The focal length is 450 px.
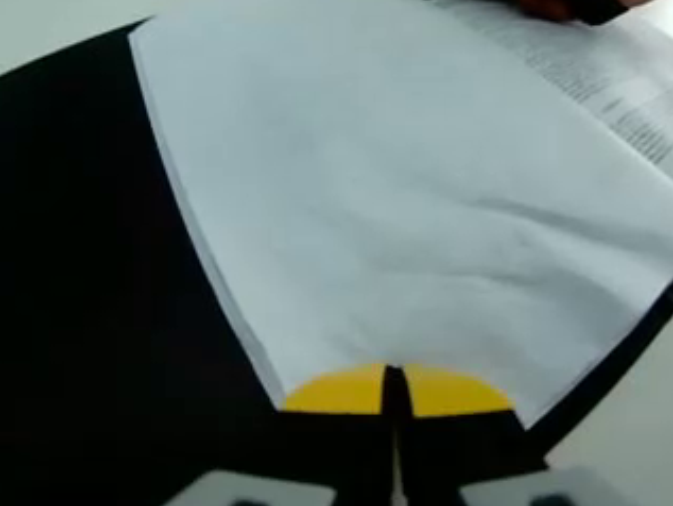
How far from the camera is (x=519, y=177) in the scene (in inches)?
6.64

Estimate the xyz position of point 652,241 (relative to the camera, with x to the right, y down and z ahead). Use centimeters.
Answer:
(12.5, 0.1, 14.8)

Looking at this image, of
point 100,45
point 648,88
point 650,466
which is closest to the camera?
point 650,466

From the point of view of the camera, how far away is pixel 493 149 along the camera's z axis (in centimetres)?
17.8

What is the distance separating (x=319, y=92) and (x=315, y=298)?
0.108m

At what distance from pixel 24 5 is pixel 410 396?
44.3cm

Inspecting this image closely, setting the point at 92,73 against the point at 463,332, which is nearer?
the point at 463,332

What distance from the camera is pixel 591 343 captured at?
12.9 cm

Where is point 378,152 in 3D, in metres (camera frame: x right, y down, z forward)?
(0.017, -0.041, 0.179)

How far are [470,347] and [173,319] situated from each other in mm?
94

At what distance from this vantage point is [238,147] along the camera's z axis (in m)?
0.183

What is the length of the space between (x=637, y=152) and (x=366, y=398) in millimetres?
175

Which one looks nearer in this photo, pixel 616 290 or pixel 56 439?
pixel 56 439

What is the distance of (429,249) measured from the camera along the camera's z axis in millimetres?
152

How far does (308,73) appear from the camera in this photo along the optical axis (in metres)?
0.212

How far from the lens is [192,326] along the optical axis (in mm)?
140

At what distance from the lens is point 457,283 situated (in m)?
0.144

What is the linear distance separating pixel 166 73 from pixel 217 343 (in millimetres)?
157

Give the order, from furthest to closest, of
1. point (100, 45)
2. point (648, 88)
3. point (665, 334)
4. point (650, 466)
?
point (100, 45)
point (648, 88)
point (665, 334)
point (650, 466)

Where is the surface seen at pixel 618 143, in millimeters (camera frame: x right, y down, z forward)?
(134, -47, 178)

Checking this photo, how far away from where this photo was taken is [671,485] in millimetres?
101

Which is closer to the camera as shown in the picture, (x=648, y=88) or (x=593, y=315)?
(x=593, y=315)

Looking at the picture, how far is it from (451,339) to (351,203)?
6.3cm
